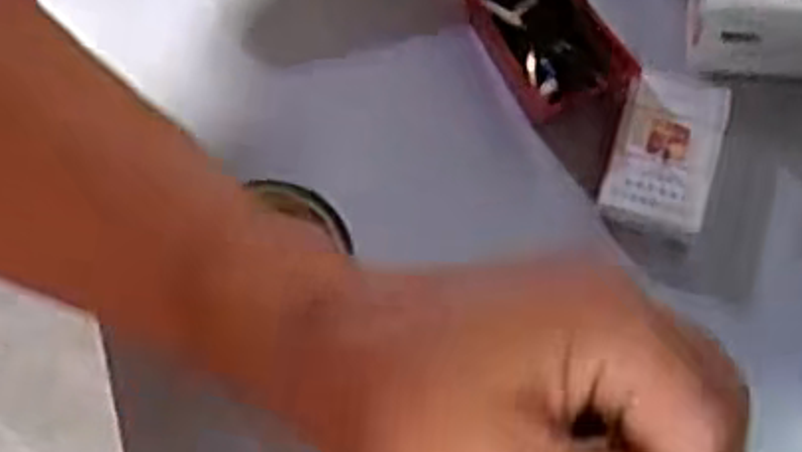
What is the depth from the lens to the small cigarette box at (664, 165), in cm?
65.0
